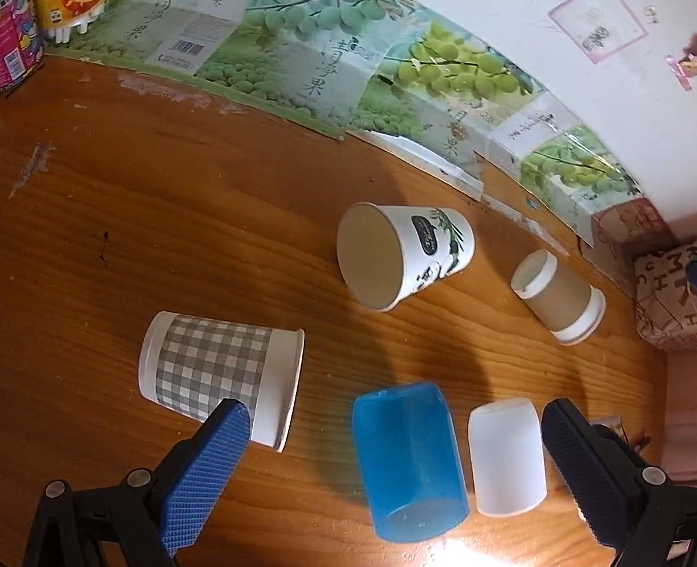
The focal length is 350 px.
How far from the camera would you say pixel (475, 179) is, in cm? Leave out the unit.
34.3
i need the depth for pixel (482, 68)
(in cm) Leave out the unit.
28.6
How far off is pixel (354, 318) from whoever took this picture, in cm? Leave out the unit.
26.3
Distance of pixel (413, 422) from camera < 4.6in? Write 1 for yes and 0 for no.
0
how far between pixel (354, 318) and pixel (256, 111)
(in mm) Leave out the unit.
196
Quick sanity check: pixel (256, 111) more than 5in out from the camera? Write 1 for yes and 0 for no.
1
